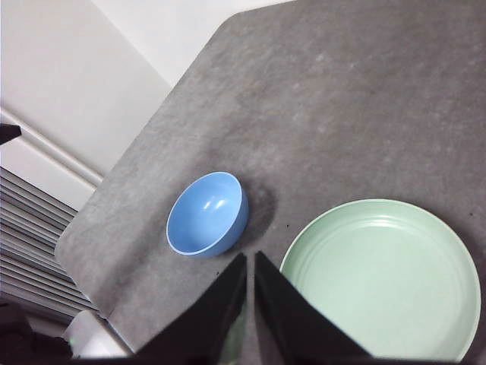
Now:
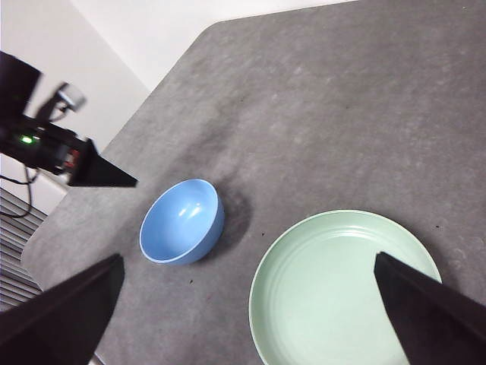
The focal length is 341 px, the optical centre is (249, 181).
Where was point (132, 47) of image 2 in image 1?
[153, 44]
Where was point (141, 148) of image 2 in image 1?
[165, 143]
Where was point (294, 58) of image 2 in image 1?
[315, 45]
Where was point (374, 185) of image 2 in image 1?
[403, 173]
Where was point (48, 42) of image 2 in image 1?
[72, 42]
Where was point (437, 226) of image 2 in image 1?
[471, 213]
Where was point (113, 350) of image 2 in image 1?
[144, 340]
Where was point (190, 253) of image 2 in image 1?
[216, 245]
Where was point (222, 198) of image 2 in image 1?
[246, 191]
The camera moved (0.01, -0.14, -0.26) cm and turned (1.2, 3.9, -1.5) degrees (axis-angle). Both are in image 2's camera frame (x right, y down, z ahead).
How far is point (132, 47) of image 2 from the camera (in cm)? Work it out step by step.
Same point in image 1: (153, 44)
Lens distortion: small
Corrected for the turn = (153, 44) rotated by (-1.2, -3.9, 1.5) degrees = (132, 47)
Parallax in x = 132 - 132 = 0 px, too small to triangulate
Depth: about 130.2 cm
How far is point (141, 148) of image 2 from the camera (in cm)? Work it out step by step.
Same point in image 1: (165, 143)
Lens distortion: small
Corrected for the turn = (165, 143) rotated by (-1.2, -3.9, 1.5) degrees = (141, 147)
Parallax in y = 147 - 148 = -1 px, too small to triangulate
Depth: about 76.0 cm
